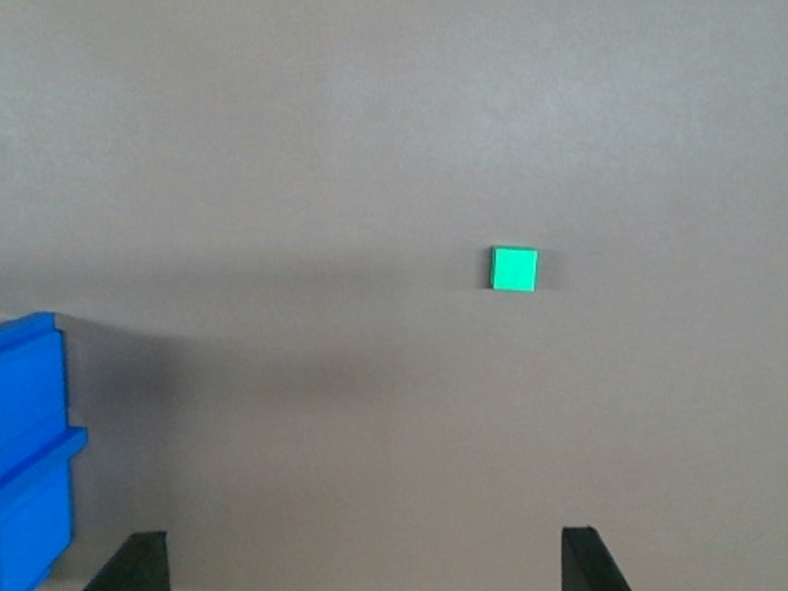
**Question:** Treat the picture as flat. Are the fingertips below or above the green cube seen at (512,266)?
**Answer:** In the picture, the fingertips are below the green cube seen at (512,266).

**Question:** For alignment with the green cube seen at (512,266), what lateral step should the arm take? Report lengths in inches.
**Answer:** About 4 in to the right, I think.

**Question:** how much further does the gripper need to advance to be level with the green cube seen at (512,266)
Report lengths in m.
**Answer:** Looks like 0.42 m.

